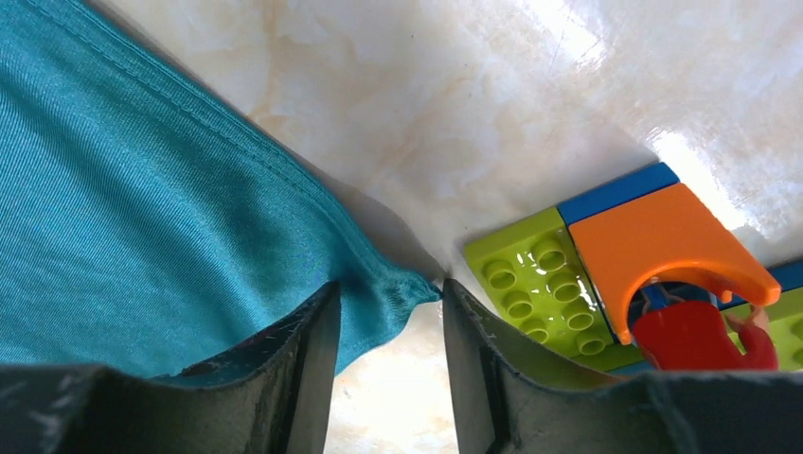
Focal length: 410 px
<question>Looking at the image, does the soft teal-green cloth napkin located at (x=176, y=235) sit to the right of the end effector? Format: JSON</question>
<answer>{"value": false}</answer>
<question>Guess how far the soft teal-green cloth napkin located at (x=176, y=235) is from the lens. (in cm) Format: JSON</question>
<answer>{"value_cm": 13.4}</answer>
